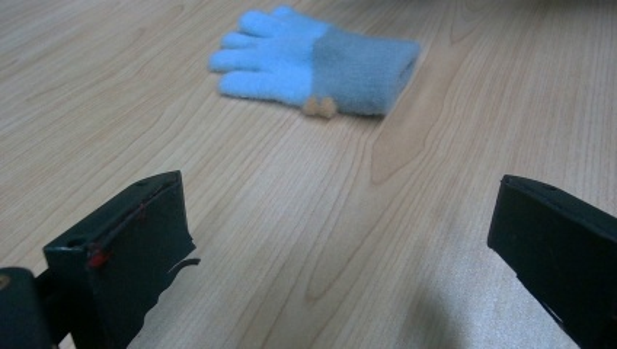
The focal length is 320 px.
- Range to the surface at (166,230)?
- 7.7 cm
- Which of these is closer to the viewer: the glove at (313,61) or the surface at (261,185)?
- the surface at (261,185)
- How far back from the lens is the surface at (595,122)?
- 15.7 cm
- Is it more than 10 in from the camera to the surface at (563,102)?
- no
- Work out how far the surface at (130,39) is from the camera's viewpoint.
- 24.4 cm
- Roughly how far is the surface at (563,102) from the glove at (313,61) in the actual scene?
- 13.8 cm
